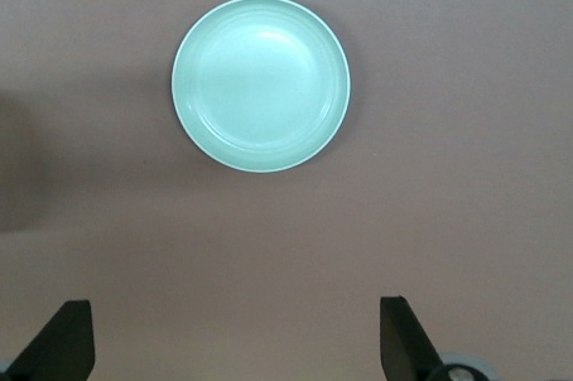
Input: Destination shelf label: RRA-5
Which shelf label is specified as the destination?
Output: RRA-5
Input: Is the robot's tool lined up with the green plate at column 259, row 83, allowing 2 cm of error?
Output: Nope
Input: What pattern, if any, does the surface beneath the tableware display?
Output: None; it is plain
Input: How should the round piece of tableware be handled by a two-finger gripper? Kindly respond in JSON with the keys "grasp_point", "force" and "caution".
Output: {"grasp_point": "the outer rim", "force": "gentle but secure", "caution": "keep it level and avoid knocking it against the surface"}
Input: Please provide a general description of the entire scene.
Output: A round, pale green plate with a raised rim rests on a plain, brownish-grey surface. Two dark gripper fingers enter the view from the lower edge, one on each side. Soft shadows fall across the left part of the surface.
